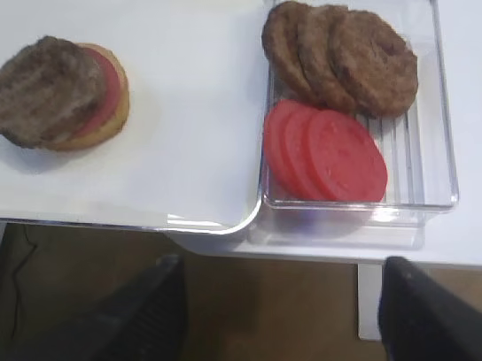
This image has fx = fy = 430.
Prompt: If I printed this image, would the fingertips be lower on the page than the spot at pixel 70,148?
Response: Yes.

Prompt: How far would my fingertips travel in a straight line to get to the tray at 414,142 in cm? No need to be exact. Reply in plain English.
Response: Something like 27 cm.

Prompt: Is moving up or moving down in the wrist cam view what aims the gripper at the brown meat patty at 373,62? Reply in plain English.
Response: Up from the camera's view.

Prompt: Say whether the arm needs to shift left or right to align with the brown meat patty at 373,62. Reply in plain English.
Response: Right for the brown meat patty at 373,62.

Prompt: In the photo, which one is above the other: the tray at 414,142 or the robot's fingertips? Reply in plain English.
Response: In the photo, the tray at 414,142 is above the robot's fingertips.

